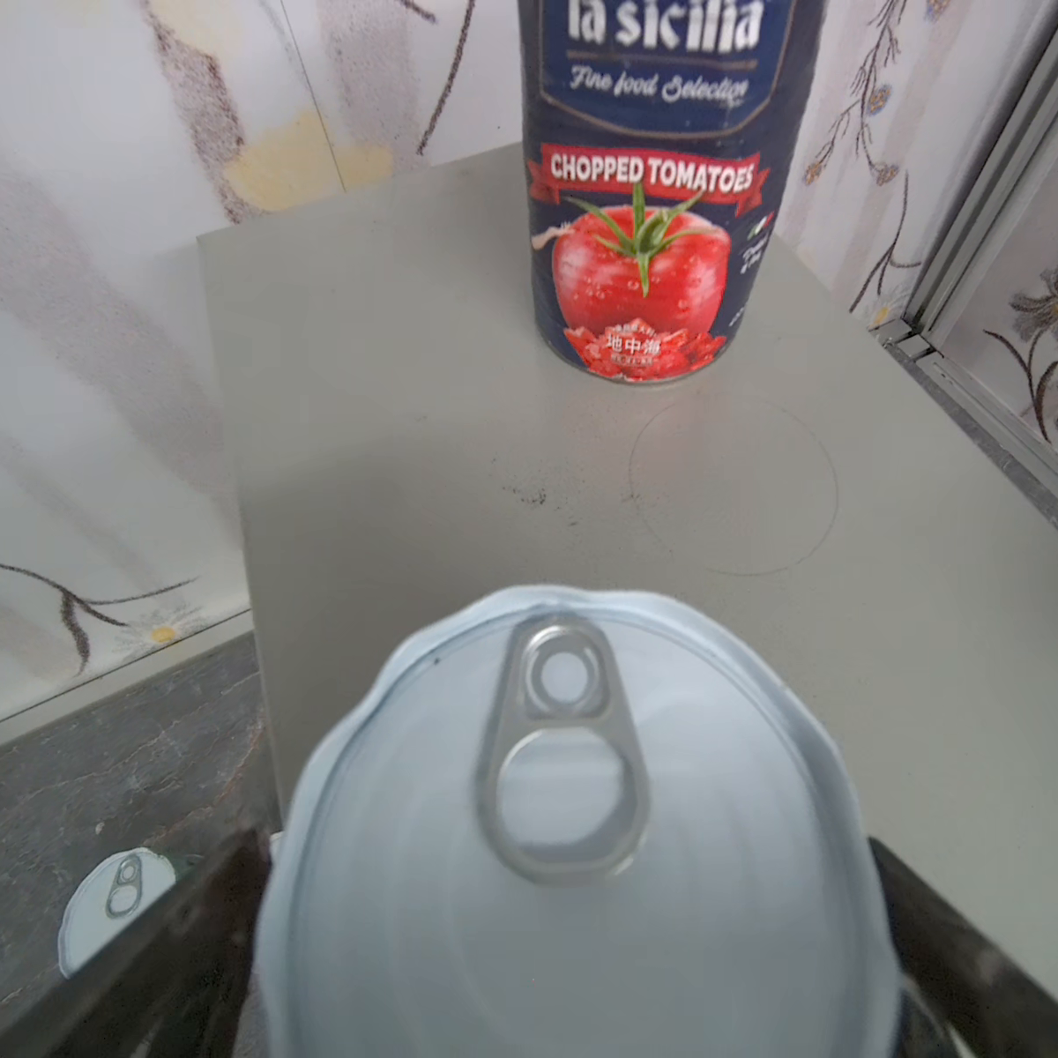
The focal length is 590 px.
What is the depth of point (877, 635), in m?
0.15
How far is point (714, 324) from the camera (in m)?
0.18
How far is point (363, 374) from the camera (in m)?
0.20
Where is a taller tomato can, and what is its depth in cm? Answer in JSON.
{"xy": [666, 90], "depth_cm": 12.4}
